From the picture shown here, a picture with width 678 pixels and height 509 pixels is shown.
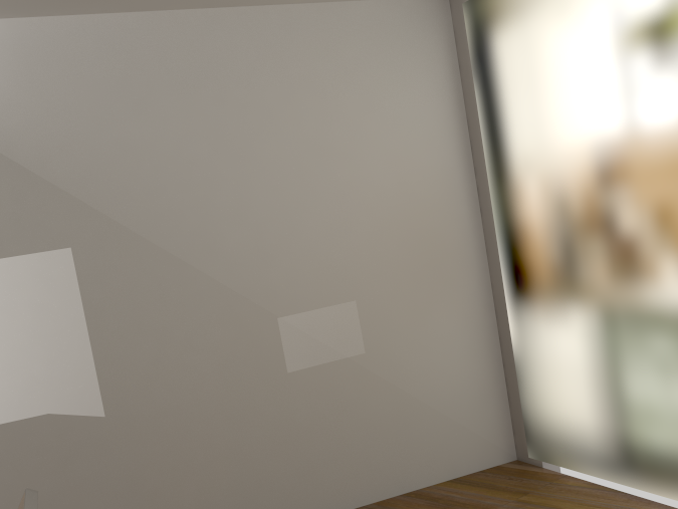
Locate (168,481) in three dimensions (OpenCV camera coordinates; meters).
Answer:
(-0.86, 1.14, 4.45)

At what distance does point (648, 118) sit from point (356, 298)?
1803 millimetres

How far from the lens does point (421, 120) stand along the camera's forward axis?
16.7 feet

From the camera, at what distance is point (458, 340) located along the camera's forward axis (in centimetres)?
515

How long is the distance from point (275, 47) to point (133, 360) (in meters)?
1.80

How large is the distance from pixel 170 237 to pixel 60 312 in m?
0.65

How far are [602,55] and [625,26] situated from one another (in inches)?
7.4

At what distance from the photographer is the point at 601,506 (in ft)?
14.1

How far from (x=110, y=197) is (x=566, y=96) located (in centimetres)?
227

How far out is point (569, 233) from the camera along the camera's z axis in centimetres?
450

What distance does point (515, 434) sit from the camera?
525cm

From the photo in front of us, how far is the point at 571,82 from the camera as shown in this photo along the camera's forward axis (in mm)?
4314

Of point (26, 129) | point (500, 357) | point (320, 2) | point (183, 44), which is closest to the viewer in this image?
point (26, 129)

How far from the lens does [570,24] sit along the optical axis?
4262 millimetres

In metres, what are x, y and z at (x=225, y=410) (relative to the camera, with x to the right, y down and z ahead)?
(-0.59, 0.81, 4.58)

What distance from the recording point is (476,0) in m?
4.92

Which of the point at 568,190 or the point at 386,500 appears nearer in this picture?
the point at 568,190

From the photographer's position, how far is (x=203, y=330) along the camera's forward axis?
455 cm

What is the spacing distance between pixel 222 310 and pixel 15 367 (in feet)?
3.41

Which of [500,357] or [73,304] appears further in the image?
[500,357]

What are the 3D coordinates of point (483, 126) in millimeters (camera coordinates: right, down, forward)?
(813, -715, 5041)

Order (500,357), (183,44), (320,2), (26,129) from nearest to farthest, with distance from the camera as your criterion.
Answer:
(26,129) → (183,44) → (320,2) → (500,357)

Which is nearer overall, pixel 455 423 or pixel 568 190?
pixel 568 190
